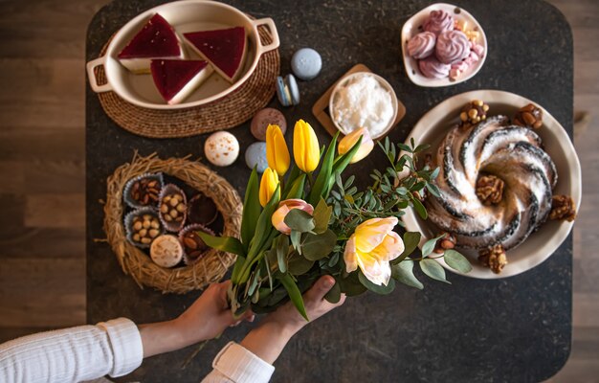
1. To pick up the white bowl of cream at (364, 104), how wide is it across (centimetres)? Reply in plain English.
roughly 10 centimetres
2. Determine the physical width of the woven rattan placemat. Give it in centimetres. Reply in plain English.
Just about 25 centimetres.
3. how wide the bouquet of flowers is (centimetres)? Reply in plain English.
Probably around 27 centimetres.
4. Could you tell me whether the large white ceramic bowl at (551, 146) would fit into a gap 63 centimetres wide? (Y/N)
Y
5. Estimate the distance between the camera and the red jelly slice at (153, 41). Give it in centimetres. Reply in plain English.
Roughly 116 centimetres from the viewpoint.
